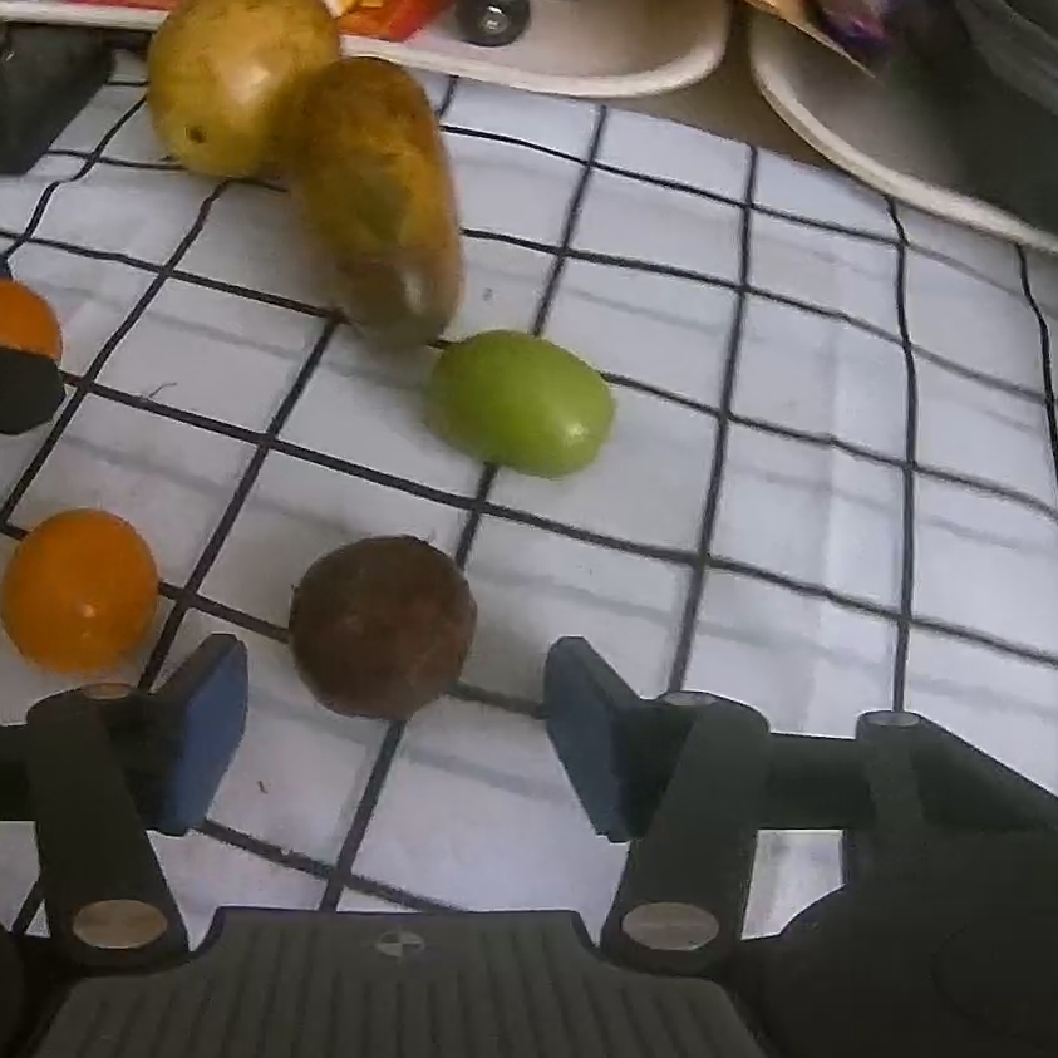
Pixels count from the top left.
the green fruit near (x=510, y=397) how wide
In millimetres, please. 26 mm
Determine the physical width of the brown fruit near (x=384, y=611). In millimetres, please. 31 mm
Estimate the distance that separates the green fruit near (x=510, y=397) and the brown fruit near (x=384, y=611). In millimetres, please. 52 mm
